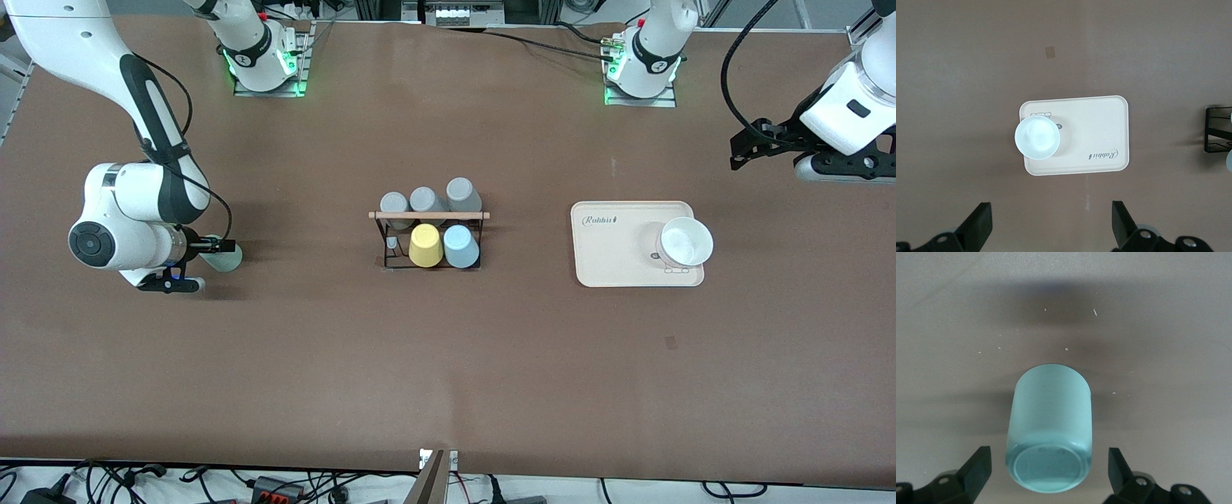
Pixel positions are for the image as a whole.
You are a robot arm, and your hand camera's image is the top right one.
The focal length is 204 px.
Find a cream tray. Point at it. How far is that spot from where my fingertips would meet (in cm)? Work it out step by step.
Where the fingertips would meet: at (1053, 205), depth ≈ 16.4 cm
Cream tray: at (1096, 131), depth ≈ 58.5 cm
Ahead = object depth - fingertip depth = 58.5 - 16.4 = 42.1 cm
Right of the fingertips ≈ 9.8 cm
Down from the fingertips ≈ -5.1 cm
Straight-line distance = √(ahead² + right² + down²) = √(42.1² + 9.8² + (-5.1)²) = 43.5 cm
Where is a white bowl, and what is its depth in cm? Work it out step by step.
Position in the image: (1036, 138)
Edges: (1014, 137), (1060, 137)
Span in pixels = 1060 - 1014 = 46 px
Physical span ≈ 12.0 cm
Distance from the camera = focal length · physical span / span in pixels = 204 · 12.0 / 46 = 53.2 cm
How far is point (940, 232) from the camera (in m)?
0.640
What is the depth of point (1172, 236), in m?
0.634
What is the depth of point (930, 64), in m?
0.561
